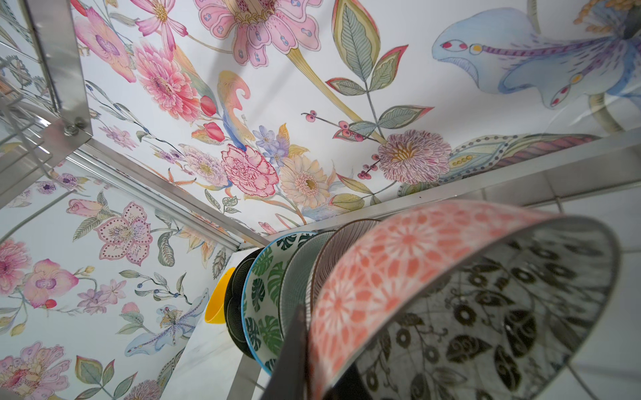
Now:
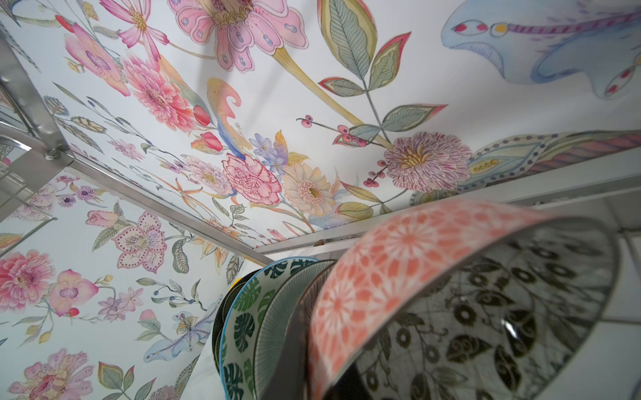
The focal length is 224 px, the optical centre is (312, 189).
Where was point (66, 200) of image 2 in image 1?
[46, 187]
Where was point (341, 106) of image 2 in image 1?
[343, 103]
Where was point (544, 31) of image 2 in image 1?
[508, 53]
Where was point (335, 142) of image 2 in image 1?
[334, 136]
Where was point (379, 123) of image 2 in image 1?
[375, 120]
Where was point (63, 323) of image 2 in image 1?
[39, 315]
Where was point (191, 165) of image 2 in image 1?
[188, 155]
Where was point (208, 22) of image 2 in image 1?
[230, 20]
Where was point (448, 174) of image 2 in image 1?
[431, 168]
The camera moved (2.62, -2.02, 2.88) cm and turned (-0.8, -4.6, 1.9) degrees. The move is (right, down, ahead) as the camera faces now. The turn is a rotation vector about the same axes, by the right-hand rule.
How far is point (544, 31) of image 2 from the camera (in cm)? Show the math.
Match in image 1: (508, 53)
Lens distortion: small, but non-square pixels can throw off triangulation
Depth ≈ 14.3 cm
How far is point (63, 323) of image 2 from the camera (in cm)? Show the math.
Match in image 1: (39, 315)
Lens distortion: small, but non-square pixels can throw off triangulation
Depth ≈ 57.7 cm
